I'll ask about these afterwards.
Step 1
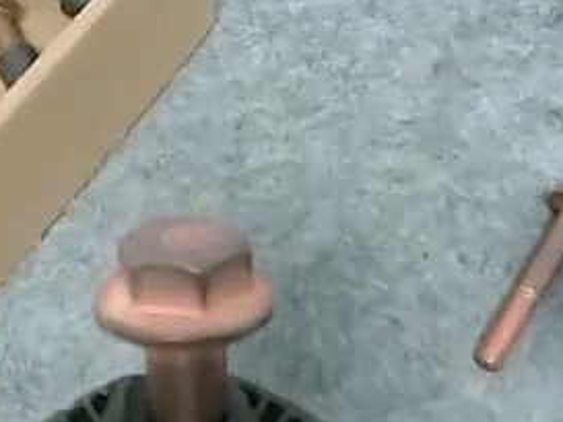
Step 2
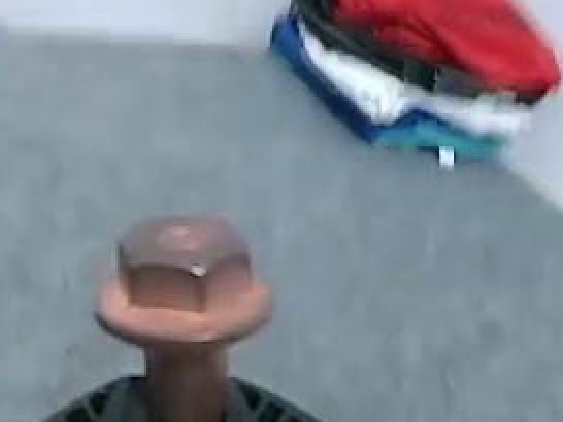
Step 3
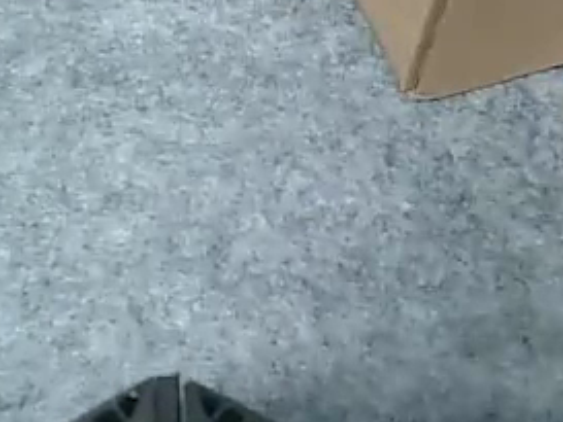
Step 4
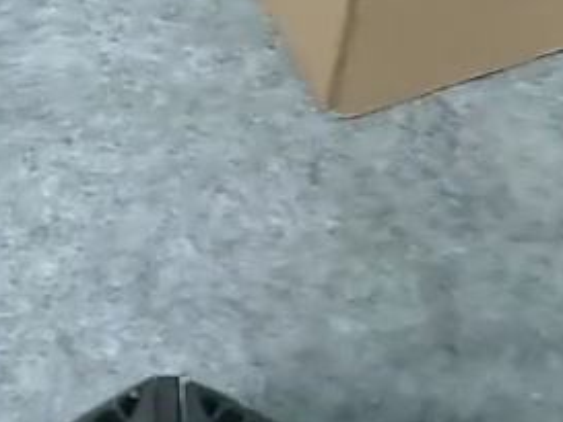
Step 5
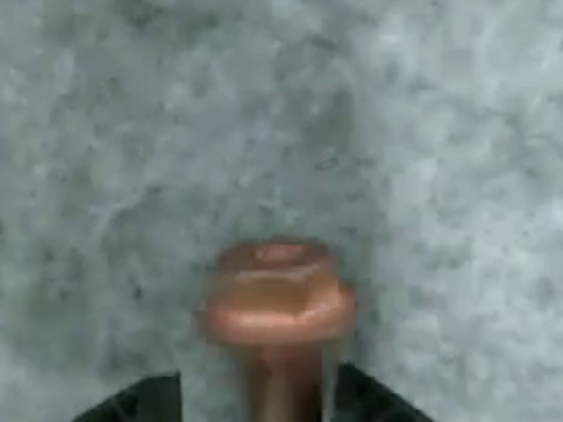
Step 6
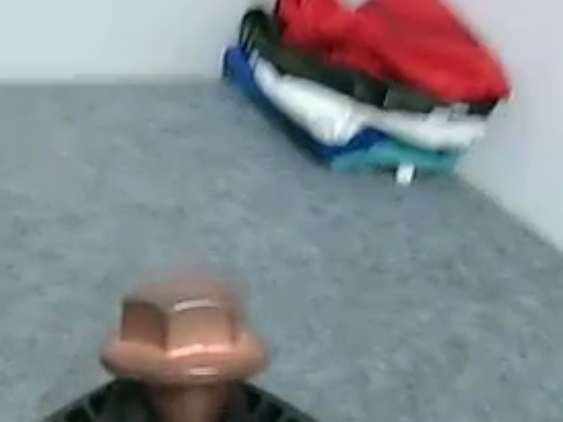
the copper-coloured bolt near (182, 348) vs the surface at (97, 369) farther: the surface at (97, 369)
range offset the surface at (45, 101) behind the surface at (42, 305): 17.8 cm
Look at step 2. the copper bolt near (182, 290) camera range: 11.2 cm
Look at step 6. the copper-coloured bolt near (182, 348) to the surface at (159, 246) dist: 40.3 cm
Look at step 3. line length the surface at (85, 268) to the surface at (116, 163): 2.7 cm
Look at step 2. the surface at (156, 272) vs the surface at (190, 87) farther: the surface at (190, 87)
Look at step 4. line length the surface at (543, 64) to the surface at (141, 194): 10.7 cm
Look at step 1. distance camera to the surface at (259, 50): 37.7 cm
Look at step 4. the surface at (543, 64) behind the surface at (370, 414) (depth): 5.2 cm
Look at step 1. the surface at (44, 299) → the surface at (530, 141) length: 18.8 cm
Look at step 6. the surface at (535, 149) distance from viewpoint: 74.5 cm
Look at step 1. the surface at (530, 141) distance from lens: 35.4 cm
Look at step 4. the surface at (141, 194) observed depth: 21.1 cm
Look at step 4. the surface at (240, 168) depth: 21.6 cm
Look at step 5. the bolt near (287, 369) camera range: 11.5 cm
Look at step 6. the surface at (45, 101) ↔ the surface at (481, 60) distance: 34.1 cm
